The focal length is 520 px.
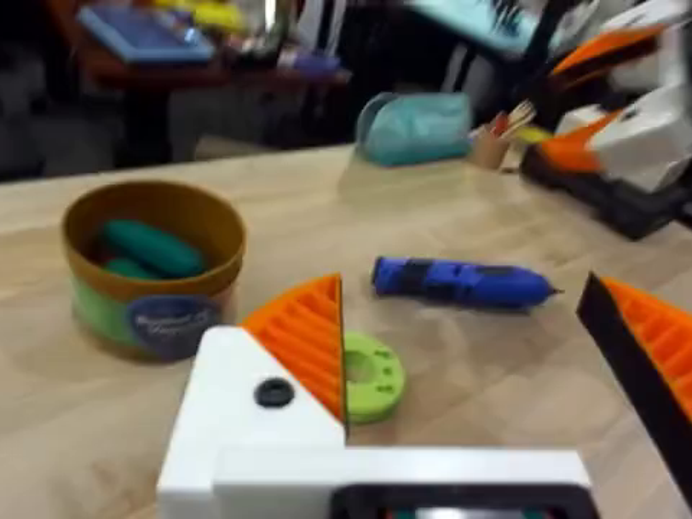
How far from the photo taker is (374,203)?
2.416 ft

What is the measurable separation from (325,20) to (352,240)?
2419 millimetres

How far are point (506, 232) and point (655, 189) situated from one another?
300 millimetres

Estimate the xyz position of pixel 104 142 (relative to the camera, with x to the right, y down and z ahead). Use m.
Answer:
(-1.083, -0.527, 2.354)

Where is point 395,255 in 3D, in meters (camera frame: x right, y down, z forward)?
(0.061, -0.004, 0.646)

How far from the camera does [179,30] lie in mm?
1423

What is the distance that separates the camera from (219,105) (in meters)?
3.073

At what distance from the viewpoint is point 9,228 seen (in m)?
0.519

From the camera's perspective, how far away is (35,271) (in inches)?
18.96

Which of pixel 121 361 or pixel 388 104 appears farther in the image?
pixel 388 104

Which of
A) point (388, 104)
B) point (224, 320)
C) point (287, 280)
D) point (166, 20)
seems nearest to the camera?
point (224, 320)

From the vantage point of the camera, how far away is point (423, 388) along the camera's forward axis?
0.482 metres

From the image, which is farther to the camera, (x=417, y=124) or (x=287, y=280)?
(x=417, y=124)

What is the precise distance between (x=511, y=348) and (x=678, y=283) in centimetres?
36.6

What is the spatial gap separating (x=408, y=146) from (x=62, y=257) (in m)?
0.533

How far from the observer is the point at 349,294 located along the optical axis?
1.847ft

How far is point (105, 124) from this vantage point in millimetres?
2488

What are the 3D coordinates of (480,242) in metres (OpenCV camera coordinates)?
(0.184, -0.023, 0.719)

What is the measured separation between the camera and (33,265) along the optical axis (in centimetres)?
48.8

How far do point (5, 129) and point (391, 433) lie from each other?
143.9cm

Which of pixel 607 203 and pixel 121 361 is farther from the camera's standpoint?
pixel 607 203

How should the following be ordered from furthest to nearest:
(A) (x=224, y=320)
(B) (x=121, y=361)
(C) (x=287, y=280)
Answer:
1. (C) (x=287, y=280)
2. (A) (x=224, y=320)
3. (B) (x=121, y=361)

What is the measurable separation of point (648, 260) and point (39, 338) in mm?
795
